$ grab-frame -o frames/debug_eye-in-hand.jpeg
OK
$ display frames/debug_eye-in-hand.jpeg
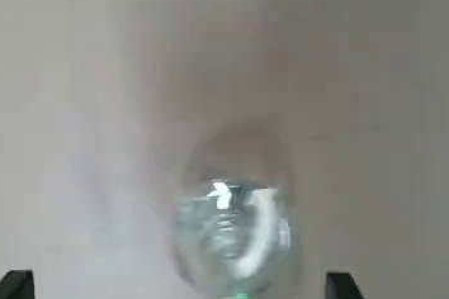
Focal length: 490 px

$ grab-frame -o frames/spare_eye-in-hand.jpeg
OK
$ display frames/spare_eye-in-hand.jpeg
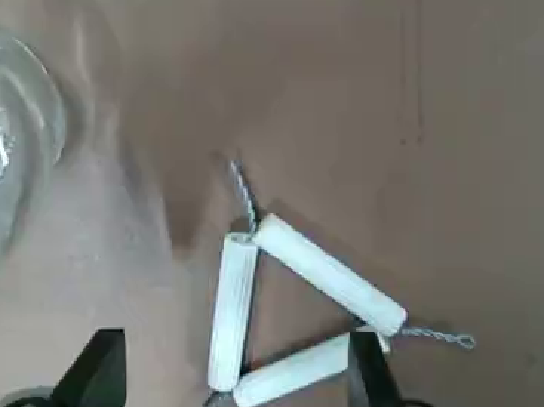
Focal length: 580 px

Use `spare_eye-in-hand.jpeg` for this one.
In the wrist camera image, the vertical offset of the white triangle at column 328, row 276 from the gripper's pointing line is 12 millimetres up.
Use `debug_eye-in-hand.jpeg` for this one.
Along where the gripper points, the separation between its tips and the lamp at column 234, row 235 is 184 millimetres.
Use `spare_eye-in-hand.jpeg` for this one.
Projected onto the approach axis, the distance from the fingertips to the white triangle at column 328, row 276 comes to 31 millimetres.
